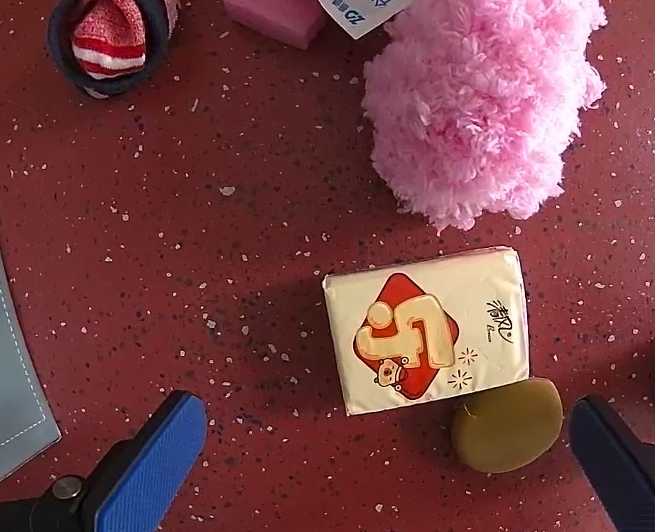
i need the depth for the spot at pixel 246,43 177 mm
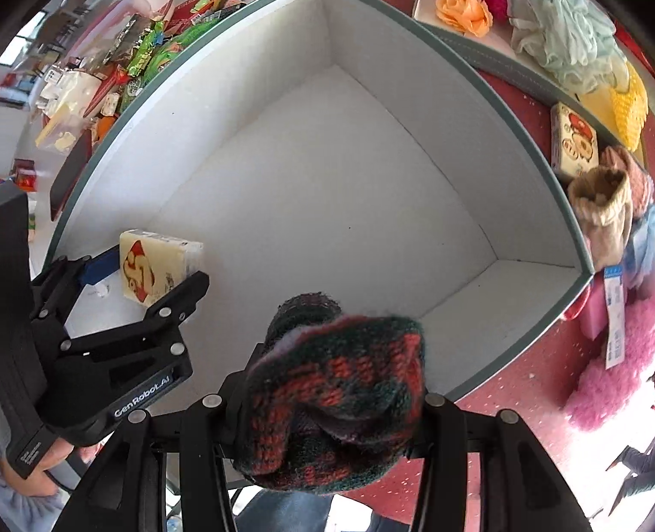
i need the depth for the spot at pixel 497,324 109 mm
